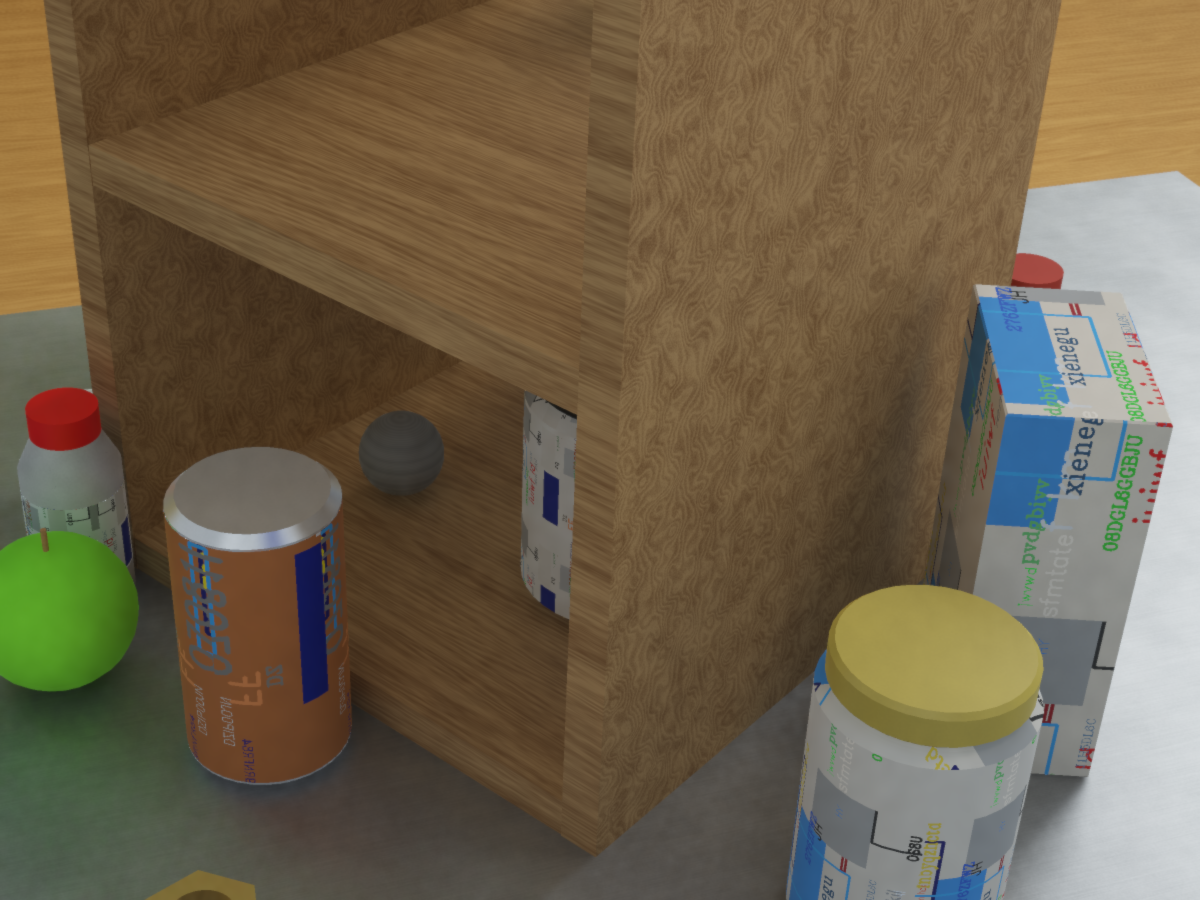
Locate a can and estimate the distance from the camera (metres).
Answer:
(260,613), 0.697 metres

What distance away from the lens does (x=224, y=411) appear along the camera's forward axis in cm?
86.9

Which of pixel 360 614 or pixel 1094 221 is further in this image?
pixel 1094 221

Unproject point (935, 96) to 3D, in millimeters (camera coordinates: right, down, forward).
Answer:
(125, -132, 705)

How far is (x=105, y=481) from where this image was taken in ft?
2.645

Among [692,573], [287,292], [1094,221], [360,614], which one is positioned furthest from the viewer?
[1094,221]

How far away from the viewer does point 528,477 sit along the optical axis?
794mm

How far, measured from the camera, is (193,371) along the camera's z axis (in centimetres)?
84.3

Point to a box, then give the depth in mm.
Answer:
[1052,489], 695 mm

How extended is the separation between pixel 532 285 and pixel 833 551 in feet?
0.655

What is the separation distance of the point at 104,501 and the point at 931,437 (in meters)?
0.358

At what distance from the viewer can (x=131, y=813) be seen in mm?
732

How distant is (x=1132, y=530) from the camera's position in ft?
2.308

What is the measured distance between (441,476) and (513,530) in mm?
56

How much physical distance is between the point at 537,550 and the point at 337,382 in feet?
0.573

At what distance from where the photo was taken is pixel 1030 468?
69.1 centimetres

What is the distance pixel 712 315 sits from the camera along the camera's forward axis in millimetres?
637

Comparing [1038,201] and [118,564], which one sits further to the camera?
[1038,201]

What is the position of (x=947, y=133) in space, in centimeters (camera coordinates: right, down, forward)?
(13.3, -12.1, 72.4)
